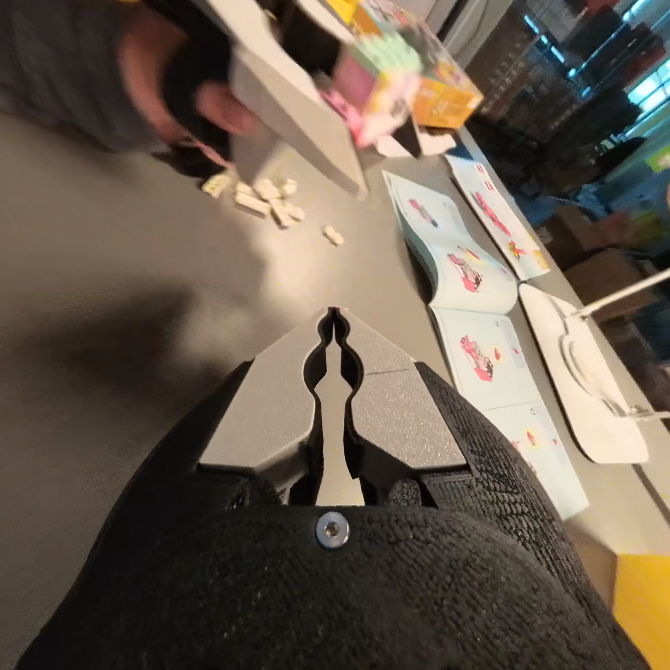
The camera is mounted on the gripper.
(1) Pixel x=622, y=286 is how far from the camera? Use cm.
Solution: 208.6 centimeters
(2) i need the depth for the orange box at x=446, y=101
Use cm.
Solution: 44.5 centimeters
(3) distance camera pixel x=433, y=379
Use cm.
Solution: 9.0 centimeters
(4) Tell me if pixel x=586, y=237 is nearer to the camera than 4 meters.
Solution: Yes
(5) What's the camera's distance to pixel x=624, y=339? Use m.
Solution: 2.607 meters
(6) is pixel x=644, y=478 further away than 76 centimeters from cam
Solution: No
